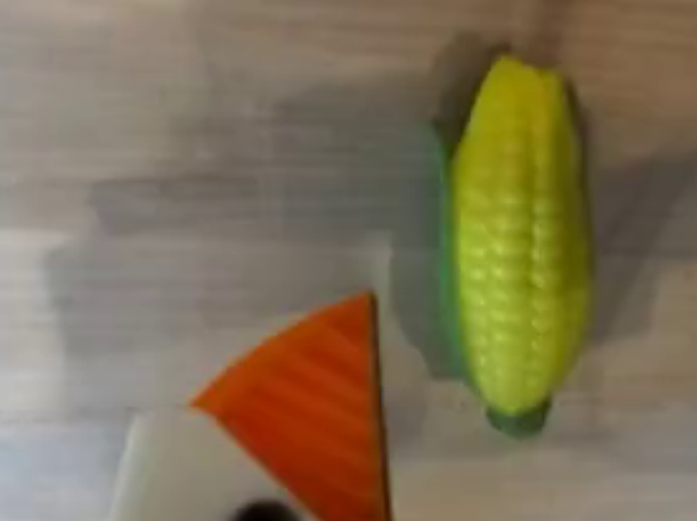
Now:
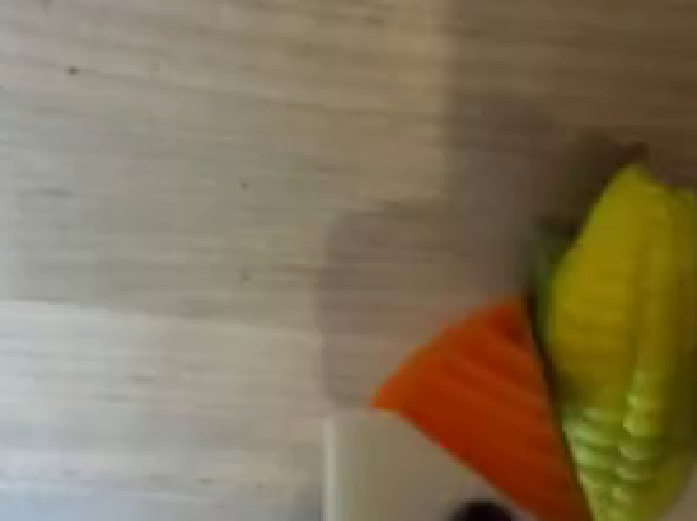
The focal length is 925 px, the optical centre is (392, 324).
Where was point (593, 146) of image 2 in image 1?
[466, 47]
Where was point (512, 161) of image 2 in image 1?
[401, 63]
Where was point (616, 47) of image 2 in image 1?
out of view
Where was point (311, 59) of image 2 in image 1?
out of view
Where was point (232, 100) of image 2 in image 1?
[154, 11]
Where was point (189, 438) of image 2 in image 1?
[122, 357]
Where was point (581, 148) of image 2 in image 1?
[456, 50]
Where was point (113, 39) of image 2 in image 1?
out of view
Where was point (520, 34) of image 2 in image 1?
out of view
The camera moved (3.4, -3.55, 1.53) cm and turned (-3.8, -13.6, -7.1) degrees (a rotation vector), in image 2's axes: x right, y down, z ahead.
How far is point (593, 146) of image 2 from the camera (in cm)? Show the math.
Match in image 1: (466, 47)
Lens distortion: small
Corrected for the turn = (466, 47) rotated by (3.8, 13.6, 7.1) degrees = (741, -12)
Parallax in y = -12 - 146 = -158 px
Pixels from centre = -12 - 324 = -336 px
Depth = (focal length * move down - pixels from centre * move ahead) / parallax = (925 * (-3.55) - (-336) * 1.53) / (-158) = (-3283.75 - (-514.08)) / (-158) = -2769.67 / (-158) = 17.5 cm
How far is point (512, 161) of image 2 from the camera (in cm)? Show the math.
Match in image 1: (401, 63)
Lens distortion: small
Corrected for the turn = (401, 63) rotated by (3.8, 13.6, 7.1) degrees = (666, 2)
Parallax in y = 2 - 161 = -159 px
Pixels from centre = 2 - 324 = -322 px
Depth = (focal length * move down - pixels from centre * move ahead) / parallax = (925 * (-3.55) - (-322) * 1.53) / (-159) = (-3283.75 - (-492.66)) / (-159) = -2791.09 / (-159) = 17.6 cm
